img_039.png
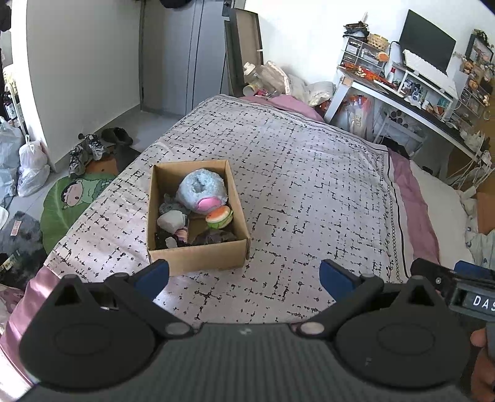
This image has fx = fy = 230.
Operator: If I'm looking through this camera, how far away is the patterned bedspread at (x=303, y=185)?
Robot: Roughly 56.6 centimetres.
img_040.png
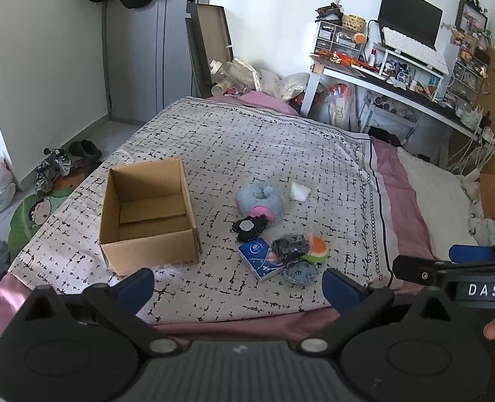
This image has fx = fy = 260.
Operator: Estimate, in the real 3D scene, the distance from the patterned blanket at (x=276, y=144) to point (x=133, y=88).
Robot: Roughly 133.2 centimetres.
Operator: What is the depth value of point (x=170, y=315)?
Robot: Roughly 35.1 centimetres.
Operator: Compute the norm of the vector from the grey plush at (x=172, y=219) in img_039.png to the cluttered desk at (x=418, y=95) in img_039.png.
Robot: Roughly 132.7 centimetres.
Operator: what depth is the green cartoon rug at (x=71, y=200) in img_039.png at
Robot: Roughly 95.3 centimetres.
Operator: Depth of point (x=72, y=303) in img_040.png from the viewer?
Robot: Roughly 7.1 centimetres.
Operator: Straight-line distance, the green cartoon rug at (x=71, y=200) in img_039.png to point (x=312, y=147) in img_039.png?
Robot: Roughly 115.9 centimetres.
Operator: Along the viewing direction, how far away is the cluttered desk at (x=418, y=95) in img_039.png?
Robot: Roughly 87.5 centimetres.
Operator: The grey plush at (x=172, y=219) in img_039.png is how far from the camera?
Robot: Roughly 38.3 centimetres.
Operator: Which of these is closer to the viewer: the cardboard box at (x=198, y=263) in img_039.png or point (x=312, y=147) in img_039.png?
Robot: The cardboard box at (x=198, y=263) in img_039.png.
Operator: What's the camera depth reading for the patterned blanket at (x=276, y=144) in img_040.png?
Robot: Roughly 75.8 centimetres.
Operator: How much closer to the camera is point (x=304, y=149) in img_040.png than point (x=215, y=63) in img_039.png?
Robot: 52.9 centimetres.
